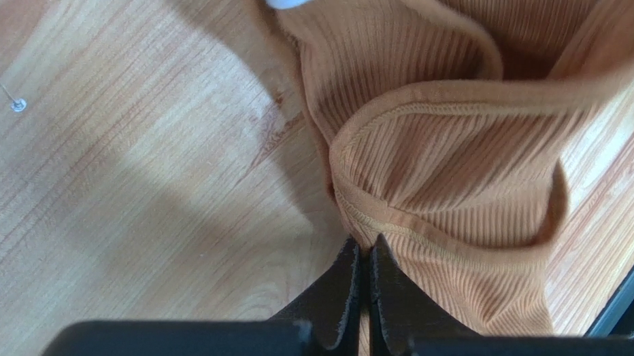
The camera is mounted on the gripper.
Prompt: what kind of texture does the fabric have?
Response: ribbed, with fine lines

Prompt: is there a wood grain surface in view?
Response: yes, there's a light wood grain surface in view.

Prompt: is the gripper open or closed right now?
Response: it looks closed, with its tips together on the cloth.

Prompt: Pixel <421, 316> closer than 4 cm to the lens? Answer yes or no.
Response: no

